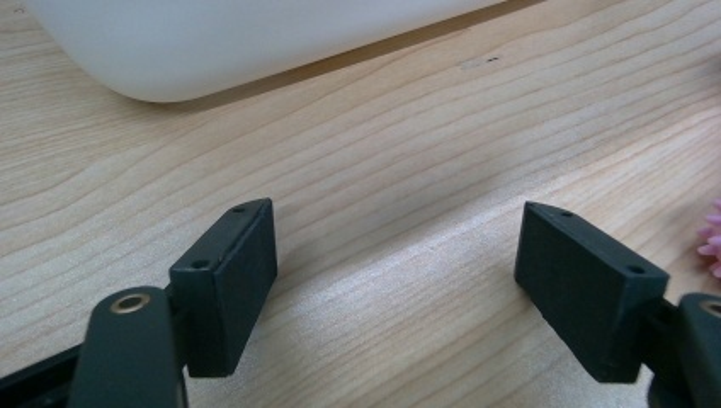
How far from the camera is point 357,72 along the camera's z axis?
0.145 meters

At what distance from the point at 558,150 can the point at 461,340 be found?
75 millimetres

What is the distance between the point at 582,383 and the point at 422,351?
40mm

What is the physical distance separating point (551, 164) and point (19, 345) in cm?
16.3

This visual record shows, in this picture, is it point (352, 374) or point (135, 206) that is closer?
point (352, 374)

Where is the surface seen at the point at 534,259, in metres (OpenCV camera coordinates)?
(0.040, 0.013, 0.085)

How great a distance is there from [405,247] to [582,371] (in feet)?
0.179

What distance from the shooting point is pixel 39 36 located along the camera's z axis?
155 millimetres

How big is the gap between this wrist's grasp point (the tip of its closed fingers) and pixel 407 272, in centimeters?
1.5

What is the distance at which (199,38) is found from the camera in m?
0.111

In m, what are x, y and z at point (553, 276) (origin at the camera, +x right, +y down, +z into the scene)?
(0.041, 0.015, 0.079)

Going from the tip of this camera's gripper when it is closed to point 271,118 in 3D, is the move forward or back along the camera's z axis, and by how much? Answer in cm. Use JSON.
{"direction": "forward", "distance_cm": 2.0}

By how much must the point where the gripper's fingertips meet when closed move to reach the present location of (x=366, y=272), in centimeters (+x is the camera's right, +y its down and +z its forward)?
(-0.8, 1.2, -0.8)

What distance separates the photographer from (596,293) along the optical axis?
6.8 cm

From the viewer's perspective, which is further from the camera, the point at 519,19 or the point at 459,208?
the point at 519,19

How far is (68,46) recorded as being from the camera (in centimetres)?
10.9

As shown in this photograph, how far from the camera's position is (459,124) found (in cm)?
13.2

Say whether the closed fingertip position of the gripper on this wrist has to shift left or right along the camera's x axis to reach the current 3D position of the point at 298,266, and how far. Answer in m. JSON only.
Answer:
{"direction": "left", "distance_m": 0.028}

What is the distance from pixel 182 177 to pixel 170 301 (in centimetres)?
6.7

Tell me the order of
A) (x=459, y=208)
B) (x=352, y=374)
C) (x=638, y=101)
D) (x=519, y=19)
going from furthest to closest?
(x=519, y=19) → (x=638, y=101) → (x=459, y=208) → (x=352, y=374)

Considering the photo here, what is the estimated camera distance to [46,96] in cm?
13.9

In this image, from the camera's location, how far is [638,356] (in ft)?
0.213

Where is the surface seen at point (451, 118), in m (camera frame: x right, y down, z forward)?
(0.033, -0.031, 0.133)

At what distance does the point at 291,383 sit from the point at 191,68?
10.0 cm

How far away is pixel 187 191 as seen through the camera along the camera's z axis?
11.9cm

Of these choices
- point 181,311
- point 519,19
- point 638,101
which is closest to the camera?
point 181,311
